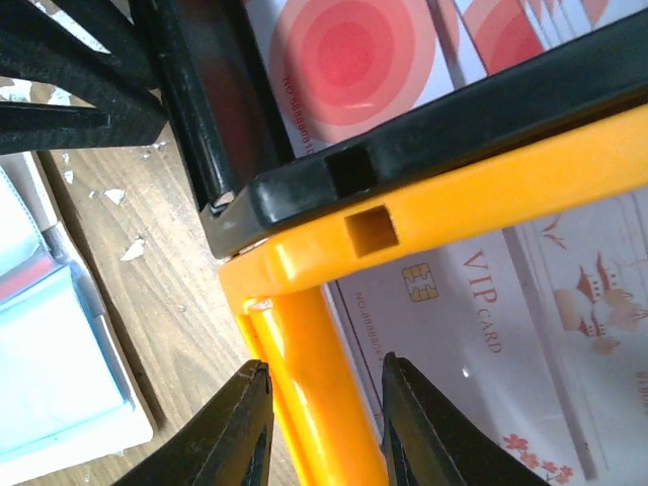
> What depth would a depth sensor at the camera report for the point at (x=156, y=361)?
169 mm.
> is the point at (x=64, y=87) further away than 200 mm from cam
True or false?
False.
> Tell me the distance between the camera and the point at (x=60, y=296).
169 mm.
